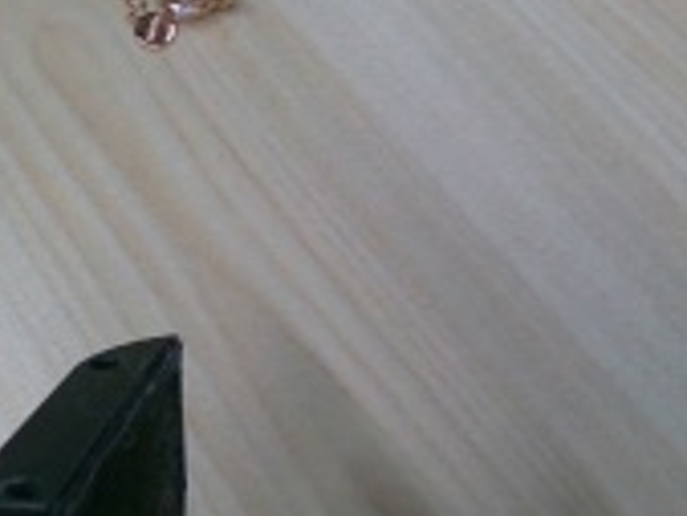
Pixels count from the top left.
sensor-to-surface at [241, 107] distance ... 0.15 m
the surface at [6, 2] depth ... 0.16 m
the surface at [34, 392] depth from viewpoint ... 0.14 m
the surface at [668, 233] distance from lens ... 0.14 m
